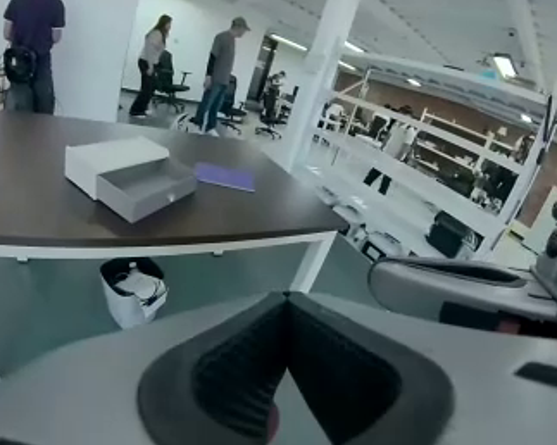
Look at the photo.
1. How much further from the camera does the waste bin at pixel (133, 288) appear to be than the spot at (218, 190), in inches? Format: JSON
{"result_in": 8.4}
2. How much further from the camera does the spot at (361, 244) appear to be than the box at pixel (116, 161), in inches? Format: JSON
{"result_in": 71.6}
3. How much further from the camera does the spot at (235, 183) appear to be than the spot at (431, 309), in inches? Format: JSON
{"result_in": 27.8}
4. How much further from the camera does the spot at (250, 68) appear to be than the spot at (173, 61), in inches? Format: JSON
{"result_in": 38.8}
